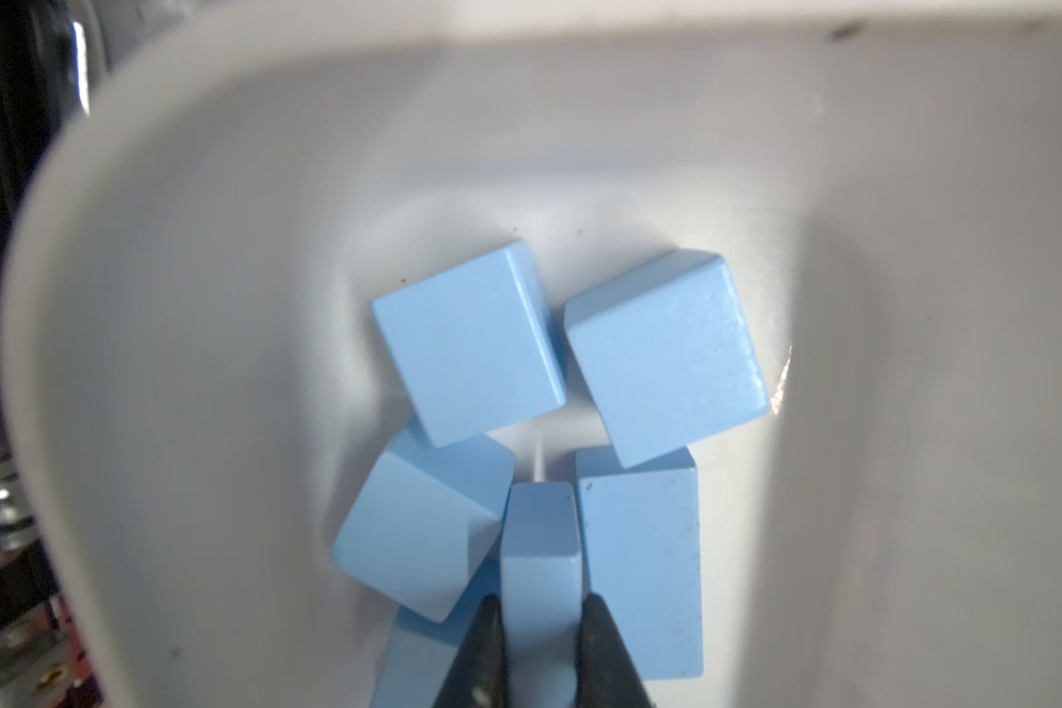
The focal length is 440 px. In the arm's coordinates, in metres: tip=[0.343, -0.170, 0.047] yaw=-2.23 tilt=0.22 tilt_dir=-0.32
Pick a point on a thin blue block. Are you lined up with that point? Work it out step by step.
Thin blue block: pixel (539, 531)
Going straight down, the gripper lands at: (546, 613)
Gap right in the image ~ -0.001 m
Gap up in the image ~ 0.022 m
Image right, in the arm's axes = (cos(yaw), sin(yaw)) = (cos(-2.23), sin(-2.23)) = (-0.612, -0.790)
Image up, in the arm's axes = (-sin(yaw), cos(yaw)) = (0.790, -0.612)
Move = gap right * image right + gap up * image up = -0.001 * (-0.612, -0.790) + 0.022 * (0.790, -0.612) = (0.018, -0.013) m
Target = tip + move = (0.343, -0.170) + (0.018, -0.013) = (0.361, -0.183) m
Distance to move = sqrt(0.018**2 + (-0.013)**2) = 0.022 m
Lined up (within 0.02 m)? 0.022 >= 0.02, so no
